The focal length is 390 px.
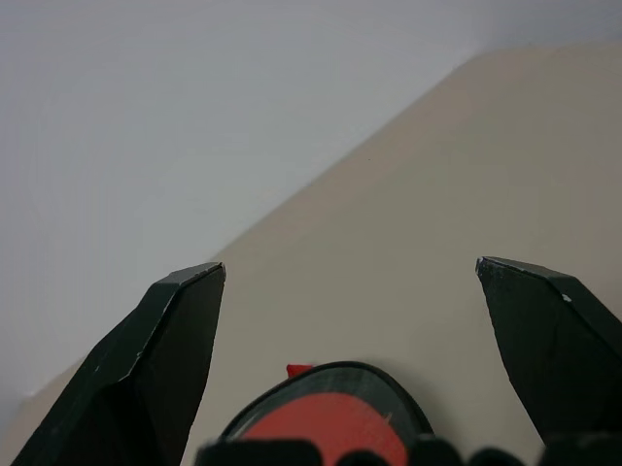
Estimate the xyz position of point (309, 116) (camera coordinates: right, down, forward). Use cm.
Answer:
(0.6, -18.6, 61.6)

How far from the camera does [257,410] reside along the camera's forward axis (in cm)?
25.7

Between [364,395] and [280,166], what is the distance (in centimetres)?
48.3

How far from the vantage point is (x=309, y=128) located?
623 millimetres

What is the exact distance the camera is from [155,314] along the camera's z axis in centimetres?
6.8

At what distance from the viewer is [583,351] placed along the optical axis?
6.5cm

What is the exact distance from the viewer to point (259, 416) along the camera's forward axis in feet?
0.825

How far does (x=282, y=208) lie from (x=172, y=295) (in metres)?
0.576

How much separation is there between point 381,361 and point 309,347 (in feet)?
0.245

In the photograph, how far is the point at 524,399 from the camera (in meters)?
0.082

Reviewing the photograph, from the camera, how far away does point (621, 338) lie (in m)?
0.062

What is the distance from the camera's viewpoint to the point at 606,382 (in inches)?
2.41

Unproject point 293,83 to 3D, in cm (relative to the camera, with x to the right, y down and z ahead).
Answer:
(-1.9, -23.1, 59.4)

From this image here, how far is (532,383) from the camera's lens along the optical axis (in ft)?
0.260

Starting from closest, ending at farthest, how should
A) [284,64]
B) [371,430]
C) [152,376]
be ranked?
[152,376] → [371,430] → [284,64]

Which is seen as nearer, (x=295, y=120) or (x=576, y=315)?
(x=576, y=315)

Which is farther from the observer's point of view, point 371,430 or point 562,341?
point 371,430

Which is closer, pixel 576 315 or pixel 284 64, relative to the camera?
pixel 576 315

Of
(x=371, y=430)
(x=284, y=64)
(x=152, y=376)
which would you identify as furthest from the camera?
(x=284, y=64)

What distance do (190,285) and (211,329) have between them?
0.018 m

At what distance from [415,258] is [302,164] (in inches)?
14.57

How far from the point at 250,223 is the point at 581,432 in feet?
2.083

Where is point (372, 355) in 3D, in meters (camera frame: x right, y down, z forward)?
(0.047, 0.086, 0.267)
